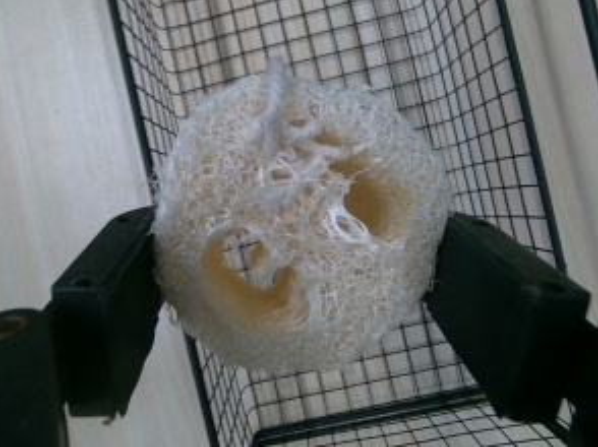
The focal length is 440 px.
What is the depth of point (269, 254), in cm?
7.5
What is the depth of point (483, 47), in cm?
23.8
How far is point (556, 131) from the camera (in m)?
0.24
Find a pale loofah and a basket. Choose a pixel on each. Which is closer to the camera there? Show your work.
Pale loofah: at (304, 189), depth ~ 7.4 cm
Basket: at (391, 25), depth ~ 24.3 cm
Compare the depths: 7.4 < 24.3
Closer to the camera: pale loofah
